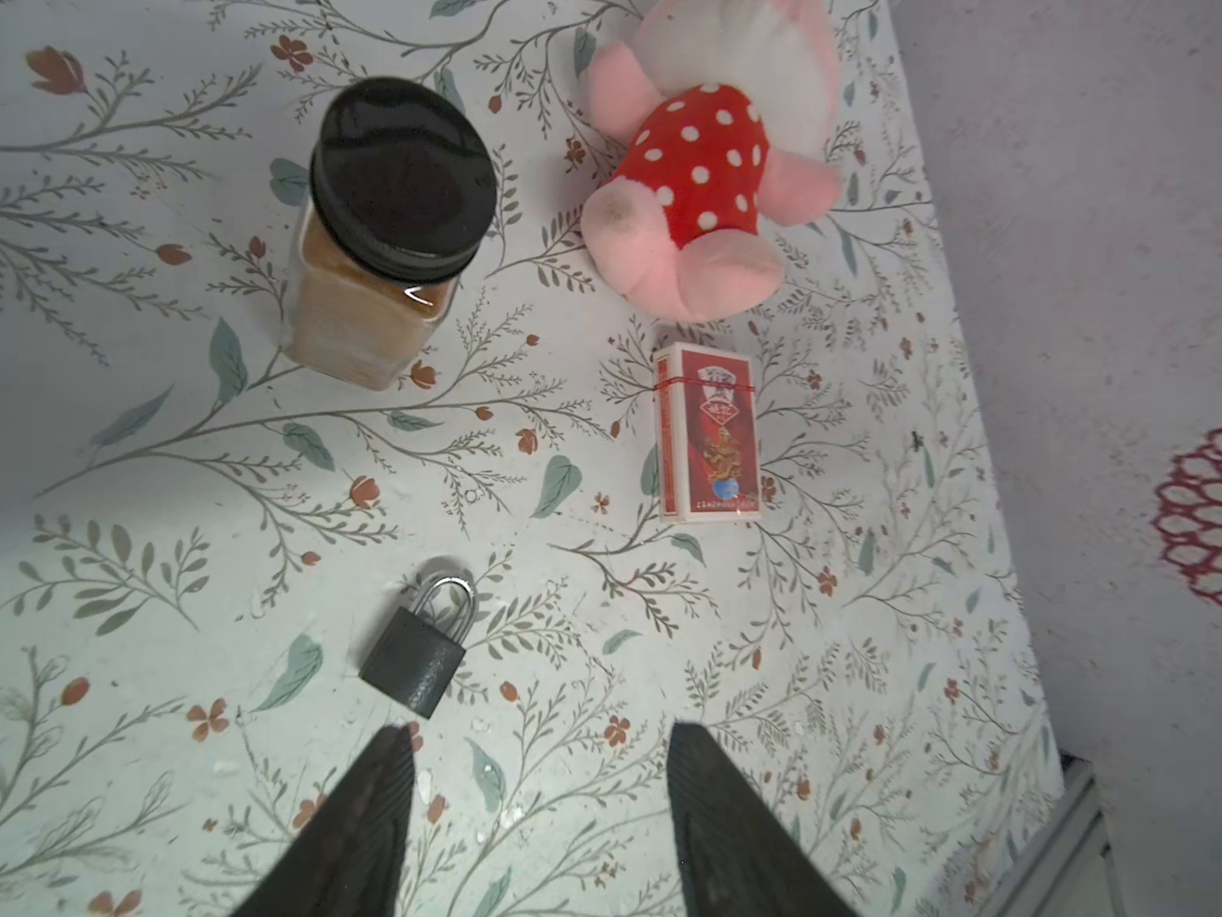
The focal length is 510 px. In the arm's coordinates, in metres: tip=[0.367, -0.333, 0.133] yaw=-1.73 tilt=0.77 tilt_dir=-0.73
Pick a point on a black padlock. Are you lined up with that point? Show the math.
Black padlock: pixel (418, 651)
Where the gripper would land if lowered straight down: (392, 648)
Error right in the image ≈ 0.010 m
Error up in the image ≈ -0.001 m
Image right, in the arm's axes = (cos(yaw), sin(yaw)) = (cos(-1.73), sin(-1.73)) = (-0.159, -0.987)
Image up, in the arm's axes = (-sin(yaw), cos(yaw)) = (0.987, -0.159)
Move = error right * image right + error up * image up = 0.010 * (-0.159, -0.987) + (-0.001) * (0.987, -0.159) = (-0.003, -0.010) m
New position = tip + move = (0.367, -0.333) + (-0.003, -0.010) = (0.364, -0.343) m
Distance to move = sqrt((-0.003)^2 + (-0.010)^2) = 0.010 m
Lined up (within 0.02 m)? 0.010 < 0.02, so yes
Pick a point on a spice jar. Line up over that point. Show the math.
Spice jar: pixel (397, 209)
Where the gripper would land if lowered straight down: (392, 648)
Error right in the image ≈ -0.025 m
Error up in the image ≈ 0.108 m
Image right, in the arm's axes = (cos(yaw), sin(yaw)) = (cos(-1.73), sin(-1.73)) = (-0.159, -0.987)
Image up, in the arm's axes = (-sin(yaw), cos(yaw)) = (0.987, -0.159)
Move = error right * image right + error up * image up = -0.025 * (-0.159, -0.987) + 0.108 * (0.987, -0.159) = (0.111, 0.008) m
New position = tip + move = (0.367, -0.333) + (0.111, 0.008) = (0.478, -0.325) m
Distance to move = sqrt(0.111^2 + 0.008^2) = 0.111 m
Lined up before moving (within 0.02 m)? 0.111 >= 0.02, so no
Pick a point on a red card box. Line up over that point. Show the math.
Red card box: pixel (709, 432)
Where the gripper would land if lowered straight down: (392, 648)
Error right in the image ≈ 0.160 m
Error up in the image ≈ 0.093 m
Image right, in the arm's axes = (cos(yaw), sin(yaw)) = (cos(-1.73), sin(-1.73)) = (-0.159, -0.987)
Image up, in the arm's axes = (-sin(yaw), cos(yaw)) = (0.987, -0.159)
Move = error right * image right + error up * image up = 0.160 * (-0.159, -0.987) + 0.093 * (0.987, -0.159) = (0.066, -0.173) m
New position = tip + move = (0.367, -0.333) + (0.066, -0.173) = (0.433, -0.506) m
Distance to move = sqrt(0.066^2 + (-0.173)^2) = 0.185 m
Lined up before moving (within 0.02 m)? 0.185 >= 0.02, so no
